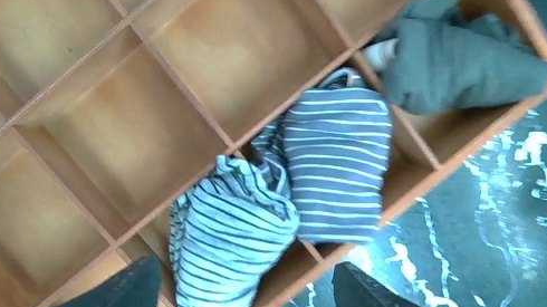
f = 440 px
Right now, the cloth @ (234, 223) is 0.08 metres from the gripper tips.
